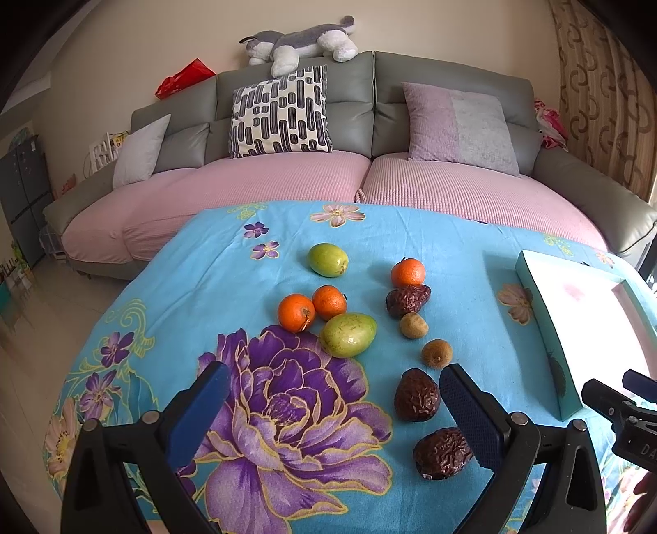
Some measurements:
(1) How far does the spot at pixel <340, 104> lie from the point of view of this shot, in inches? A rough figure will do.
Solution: About 32in.
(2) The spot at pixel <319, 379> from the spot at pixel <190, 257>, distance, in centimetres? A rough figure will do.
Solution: About 26cm.
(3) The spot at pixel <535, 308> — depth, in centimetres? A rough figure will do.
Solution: About 22cm.
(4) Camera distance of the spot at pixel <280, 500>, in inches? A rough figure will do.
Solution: About 5in.
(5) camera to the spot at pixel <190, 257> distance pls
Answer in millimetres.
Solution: About 322mm.
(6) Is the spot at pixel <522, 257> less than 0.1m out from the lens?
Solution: No.
